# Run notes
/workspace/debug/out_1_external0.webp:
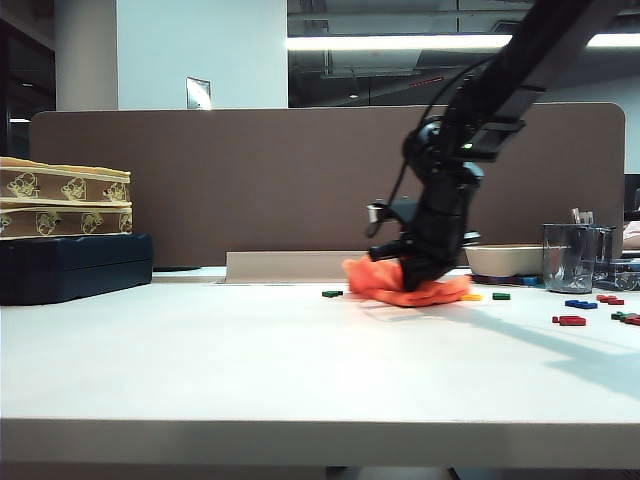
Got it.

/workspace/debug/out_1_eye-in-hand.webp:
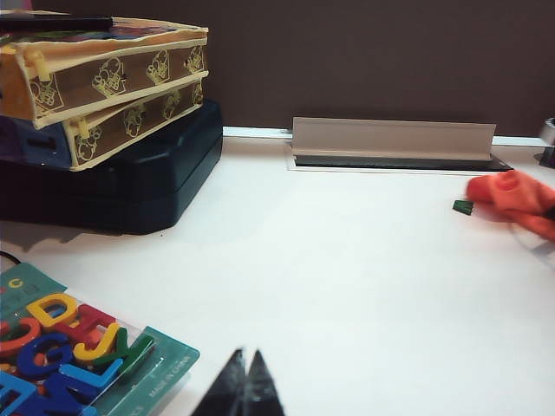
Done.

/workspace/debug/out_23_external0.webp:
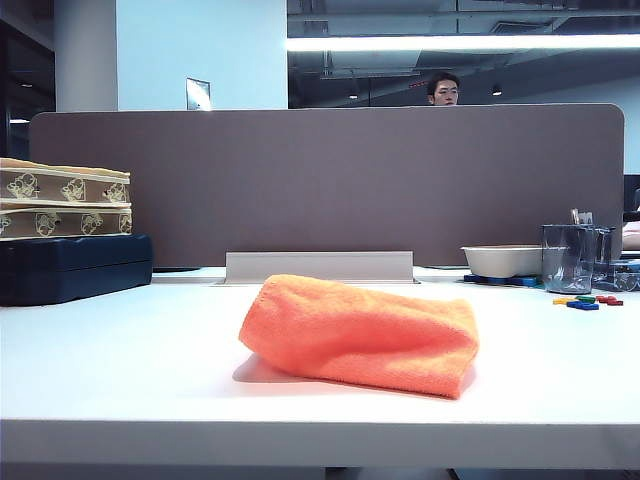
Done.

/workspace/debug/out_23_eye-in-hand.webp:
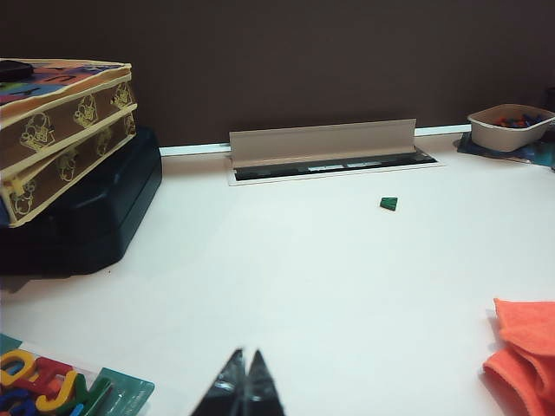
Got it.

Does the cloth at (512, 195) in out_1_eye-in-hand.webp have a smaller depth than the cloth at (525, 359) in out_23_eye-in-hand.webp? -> No.
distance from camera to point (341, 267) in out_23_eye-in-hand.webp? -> 45.8 centimetres.
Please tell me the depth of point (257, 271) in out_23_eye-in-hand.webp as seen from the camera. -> 45.1 centimetres.
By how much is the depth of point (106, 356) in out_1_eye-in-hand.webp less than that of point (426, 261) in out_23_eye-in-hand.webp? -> 23.0 centimetres.
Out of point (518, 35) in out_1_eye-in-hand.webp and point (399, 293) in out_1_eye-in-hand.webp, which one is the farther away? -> Point (518, 35) in out_1_eye-in-hand.webp.
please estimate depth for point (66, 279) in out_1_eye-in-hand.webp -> 36.0 centimetres.
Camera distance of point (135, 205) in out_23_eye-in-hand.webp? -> 51.0 centimetres.
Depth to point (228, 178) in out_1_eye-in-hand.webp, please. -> 57.3 centimetres.
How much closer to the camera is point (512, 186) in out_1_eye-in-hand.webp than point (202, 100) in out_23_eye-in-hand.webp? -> 21.8 centimetres.
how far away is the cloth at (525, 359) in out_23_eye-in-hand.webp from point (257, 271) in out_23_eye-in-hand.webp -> 26.7 centimetres.
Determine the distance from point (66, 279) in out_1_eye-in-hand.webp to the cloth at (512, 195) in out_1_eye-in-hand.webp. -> 50.1 centimetres.
